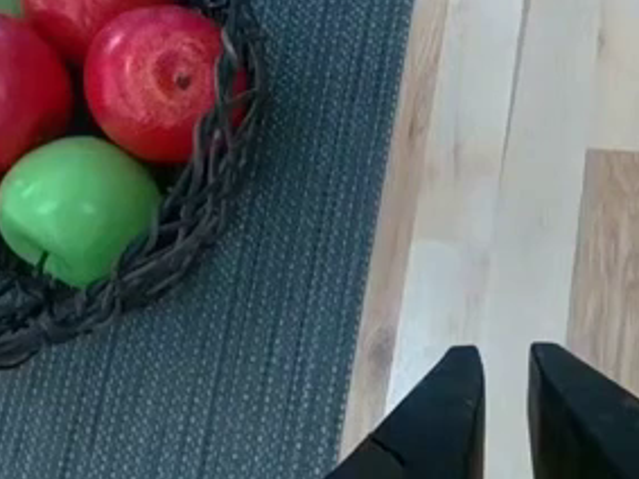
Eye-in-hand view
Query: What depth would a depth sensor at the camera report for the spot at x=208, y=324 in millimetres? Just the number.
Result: 430
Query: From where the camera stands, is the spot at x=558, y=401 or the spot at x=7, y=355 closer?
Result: spot at x=558, y=401
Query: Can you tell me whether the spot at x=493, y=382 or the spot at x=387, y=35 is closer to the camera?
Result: spot at x=493, y=382
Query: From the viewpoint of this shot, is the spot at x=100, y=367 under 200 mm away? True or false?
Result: False.
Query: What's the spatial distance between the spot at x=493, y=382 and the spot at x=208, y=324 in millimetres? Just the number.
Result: 166
